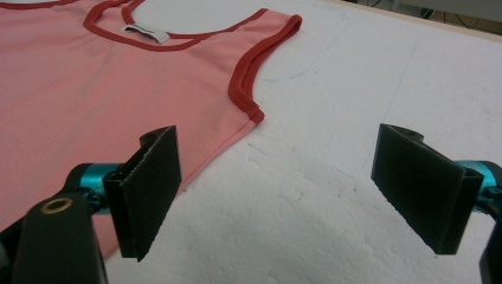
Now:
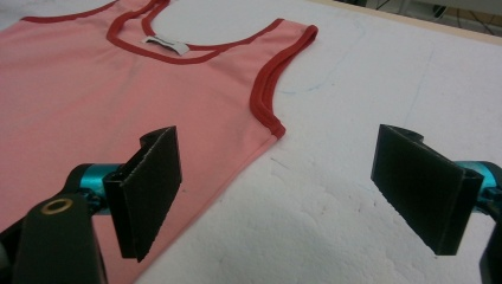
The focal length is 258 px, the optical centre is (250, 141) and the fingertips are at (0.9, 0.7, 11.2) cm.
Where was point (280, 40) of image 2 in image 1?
[263, 29]
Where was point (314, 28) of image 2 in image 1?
[298, 18]
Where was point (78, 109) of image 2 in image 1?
[47, 94]
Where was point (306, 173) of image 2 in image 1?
[284, 159]
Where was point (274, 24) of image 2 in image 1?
[257, 13]
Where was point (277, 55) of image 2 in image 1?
[259, 43]
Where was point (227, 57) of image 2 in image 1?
[208, 45]
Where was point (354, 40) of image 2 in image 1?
[338, 31]
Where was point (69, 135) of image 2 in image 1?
[34, 121]
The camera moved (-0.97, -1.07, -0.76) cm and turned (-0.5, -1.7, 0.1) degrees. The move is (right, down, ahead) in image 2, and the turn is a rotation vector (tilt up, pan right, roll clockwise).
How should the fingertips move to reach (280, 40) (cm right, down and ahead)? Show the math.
In image 1: (263, 29)
Lens distortion: small
Without the rotation = (263, 29) rotated by (0.5, 1.7, -0.1) degrees = (271, 26)
Shift in y = 26 - 40 = -14 px
Pixels from centre = 26 - 141 = -115 px
Depth = (focal length · move down - pixels from centre · move ahead) / shift = (258 · (-1.07) - (-115) · (-0.76)) / (-14) = (-276.06 - 87.4) / (-14) = -363.46 / (-14) = 26.0 cm
Right of the camera = (x - centre x) · depth / focal length = (280 - 250) · 26.0 / 258 = 3.0 cm
Down from the camera = (y - centre y) · depth / focal length = (40 - 141) · 26.0 / 258 = -10.2 cm
From the fingertips = (right, down, depth) - fingertips = (3.0, -10.2, 26.0) - (0.9, 0.7, 11.2) = (2.1, -10.9, 14.8) cm
Between the fingers? no
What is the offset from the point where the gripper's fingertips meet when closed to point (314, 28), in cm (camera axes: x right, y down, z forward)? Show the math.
In image 1: (298, 18)
Lens distortion: small
Without the rotation = (298, 18) rotated by (0.5, 1.7, -0.1) degrees = (306, 14)
Shift in y = 14 - 28 = -14 px
Pixels from centre = 14 - 141 = -127 px
Depth = (focal length · move down - pixels from centre · move ahead) / shift = (258 · (-1.07) - (-127) · (-0.76)) / (-14) = (-276.06 - 96.52) / (-14) = -372.58 / (-14) = 26.6 cm
Right of the camera = (x - centre x) · depth / focal length = (314 - 250) · 26.6 / 258 = 6.6 cm
Down from the camera = (y - centre y) · depth / focal length = (28 - 141) · 26.6 / 258 = -11.7 cm
From the fingertips = (right, down, depth) - fingertips = (6.6, -11.7, 26.6) - (0.9, 0.7, 11.2) = (5.7, -12.4, 15.4) cm
Between the fingers? no
